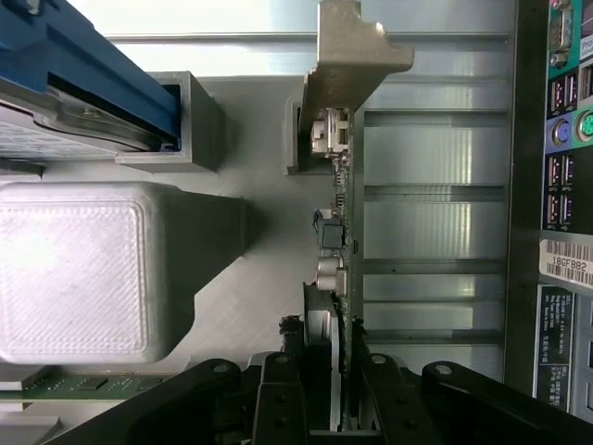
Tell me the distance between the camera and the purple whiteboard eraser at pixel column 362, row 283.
no purple whiteboard eraser in this image
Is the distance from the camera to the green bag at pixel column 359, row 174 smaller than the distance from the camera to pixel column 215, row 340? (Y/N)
green bag not found
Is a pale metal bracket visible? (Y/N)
Y
